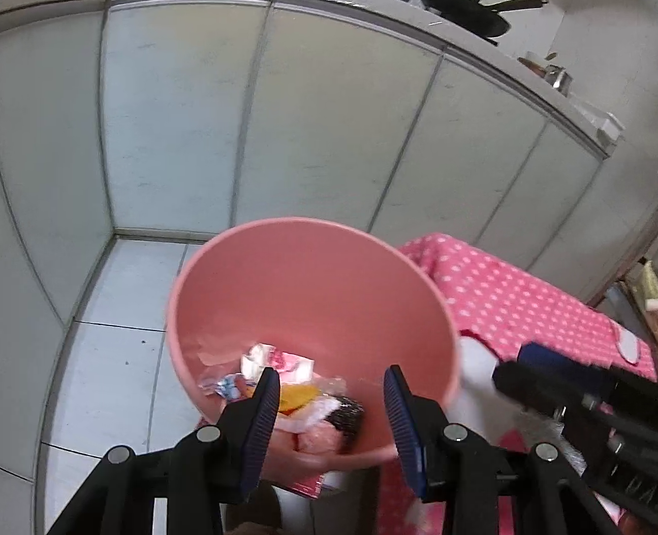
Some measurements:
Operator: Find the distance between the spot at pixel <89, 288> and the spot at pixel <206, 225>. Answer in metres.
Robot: 0.382 metres
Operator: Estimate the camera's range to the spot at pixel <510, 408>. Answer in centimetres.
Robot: 20.4 centimetres
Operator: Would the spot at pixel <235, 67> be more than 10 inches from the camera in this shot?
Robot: yes
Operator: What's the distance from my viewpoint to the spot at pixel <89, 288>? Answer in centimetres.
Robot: 66.8 centimetres
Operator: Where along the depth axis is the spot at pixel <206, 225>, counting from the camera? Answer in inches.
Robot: 32.9 inches
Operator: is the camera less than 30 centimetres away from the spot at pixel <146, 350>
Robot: no
